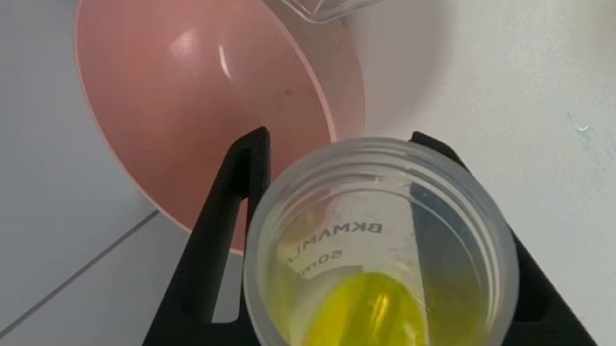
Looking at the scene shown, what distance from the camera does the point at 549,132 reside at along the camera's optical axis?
0.806ft

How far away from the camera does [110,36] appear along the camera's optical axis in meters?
0.273

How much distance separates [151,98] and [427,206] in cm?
23.8

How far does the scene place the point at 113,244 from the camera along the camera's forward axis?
44.2cm

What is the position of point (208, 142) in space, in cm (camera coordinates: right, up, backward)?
(-5.6, 1.7, -31.7)

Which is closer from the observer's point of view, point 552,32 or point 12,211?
point 552,32

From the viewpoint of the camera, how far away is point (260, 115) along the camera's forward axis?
0.314m

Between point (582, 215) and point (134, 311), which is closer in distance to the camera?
point (582, 215)

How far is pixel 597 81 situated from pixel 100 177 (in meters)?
0.323

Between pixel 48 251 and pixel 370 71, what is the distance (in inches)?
10.20

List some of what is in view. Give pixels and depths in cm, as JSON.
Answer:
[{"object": "pink bowl", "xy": [195, 95], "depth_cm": 30.9}]

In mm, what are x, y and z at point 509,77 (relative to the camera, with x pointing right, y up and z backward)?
(86, 41, -243)

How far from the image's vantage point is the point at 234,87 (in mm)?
310

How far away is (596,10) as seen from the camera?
0.211 metres

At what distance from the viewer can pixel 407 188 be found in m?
0.090

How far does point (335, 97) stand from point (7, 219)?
0.247 m

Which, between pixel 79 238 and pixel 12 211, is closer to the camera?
pixel 12 211

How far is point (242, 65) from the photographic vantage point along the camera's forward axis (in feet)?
0.988
